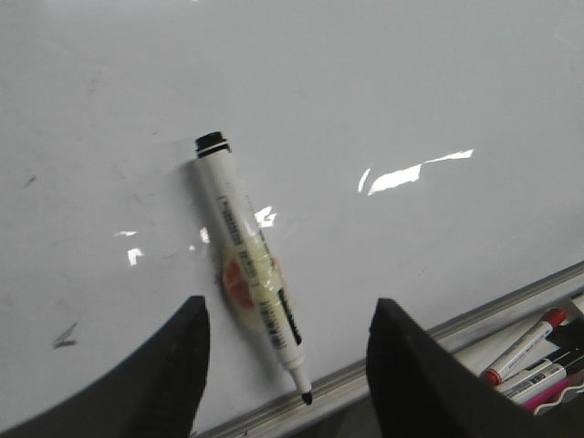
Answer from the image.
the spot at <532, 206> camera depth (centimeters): 31
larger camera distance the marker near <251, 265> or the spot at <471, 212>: spot at <471, 212>
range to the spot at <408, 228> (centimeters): 27
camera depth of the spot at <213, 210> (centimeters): 22
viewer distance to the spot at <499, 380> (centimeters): 43
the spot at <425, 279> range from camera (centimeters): 27
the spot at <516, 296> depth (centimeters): 30
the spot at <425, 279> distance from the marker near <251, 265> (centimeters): 12
